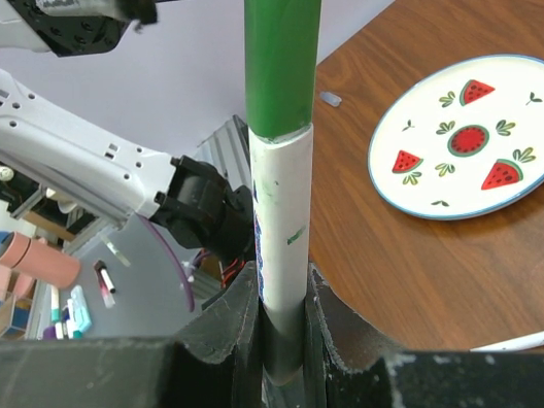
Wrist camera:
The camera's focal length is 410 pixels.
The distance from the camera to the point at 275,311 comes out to 4.1 inches.
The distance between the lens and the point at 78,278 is 31.9 inches.
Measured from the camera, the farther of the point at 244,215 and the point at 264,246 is the point at 244,215.
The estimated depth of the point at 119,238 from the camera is 31.1 inches.
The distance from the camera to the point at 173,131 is 29.6 inches.
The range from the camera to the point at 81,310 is 28.0 inches.
